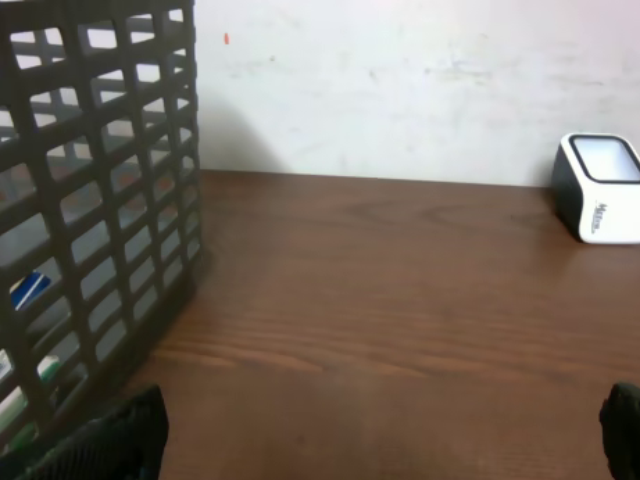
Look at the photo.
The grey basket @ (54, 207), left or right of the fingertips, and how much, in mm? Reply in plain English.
Measured sideways from the fingers, the position of the grey basket @ (54, 207) is 142 millimeters to the left.
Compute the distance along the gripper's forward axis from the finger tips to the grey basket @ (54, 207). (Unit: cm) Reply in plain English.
The along-axis distance from the fingertips to the grey basket @ (54, 207) works out to 11.2 centimeters.
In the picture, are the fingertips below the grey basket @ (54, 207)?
Yes.
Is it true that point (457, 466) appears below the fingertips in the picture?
Yes.
